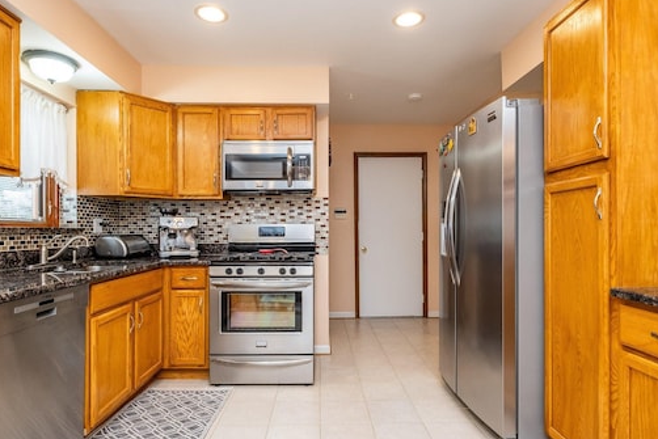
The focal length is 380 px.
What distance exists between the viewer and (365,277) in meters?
4.90

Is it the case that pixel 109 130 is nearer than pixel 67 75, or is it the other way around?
pixel 67 75

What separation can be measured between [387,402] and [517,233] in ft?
4.43

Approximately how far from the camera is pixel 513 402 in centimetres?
196

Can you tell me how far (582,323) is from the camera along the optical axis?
66.0 inches

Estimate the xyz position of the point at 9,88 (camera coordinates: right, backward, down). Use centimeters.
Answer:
(-152, -175, -62)

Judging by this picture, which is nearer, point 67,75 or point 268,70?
point 67,75

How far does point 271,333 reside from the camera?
2.77 m

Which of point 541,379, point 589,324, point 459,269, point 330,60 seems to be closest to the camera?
point 589,324

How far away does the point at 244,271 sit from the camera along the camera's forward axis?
2.78 m

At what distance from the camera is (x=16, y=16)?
1.79 m

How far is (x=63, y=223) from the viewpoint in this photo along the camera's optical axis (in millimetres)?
2688

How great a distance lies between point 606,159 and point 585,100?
277 millimetres

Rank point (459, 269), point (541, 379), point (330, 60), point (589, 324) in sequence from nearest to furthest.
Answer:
point (589, 324) < point (541, 379) < point (459, 269) < point (330, 60)

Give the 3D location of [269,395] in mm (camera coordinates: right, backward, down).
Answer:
(-415, -2602, 1211)

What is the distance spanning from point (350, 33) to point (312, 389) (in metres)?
2.48

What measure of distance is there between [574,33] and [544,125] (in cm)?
40

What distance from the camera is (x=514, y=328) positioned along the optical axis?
77.2 inches

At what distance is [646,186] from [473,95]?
8.72 feet

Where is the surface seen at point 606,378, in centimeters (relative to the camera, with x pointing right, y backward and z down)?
(107, -154, 62)

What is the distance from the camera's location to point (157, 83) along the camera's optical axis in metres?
3.09

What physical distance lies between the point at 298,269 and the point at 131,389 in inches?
51.9
